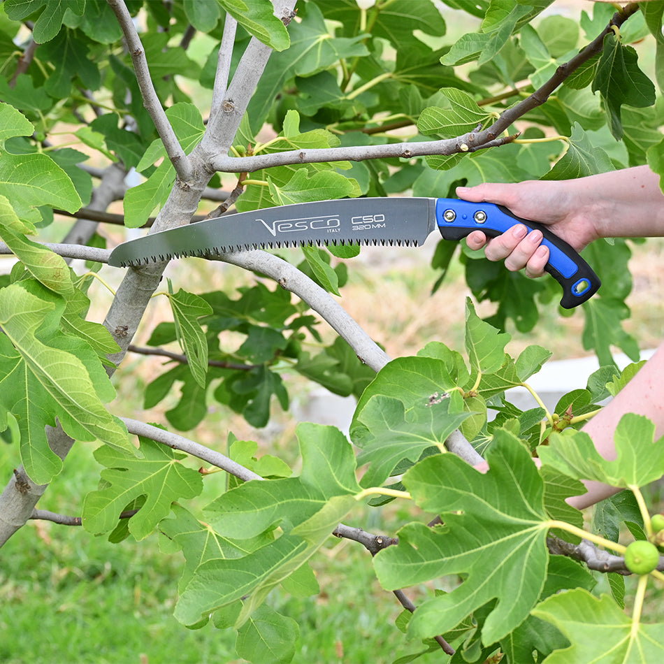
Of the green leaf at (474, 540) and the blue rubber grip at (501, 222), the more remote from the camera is the blue rubber grip.
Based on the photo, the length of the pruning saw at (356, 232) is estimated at 47.7 centimetres.
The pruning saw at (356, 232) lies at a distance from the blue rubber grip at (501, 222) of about 15.1 centimetres.
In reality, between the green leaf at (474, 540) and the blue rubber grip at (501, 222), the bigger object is the blue rubber grip.
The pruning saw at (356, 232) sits 115.1 centimetres from the camera.
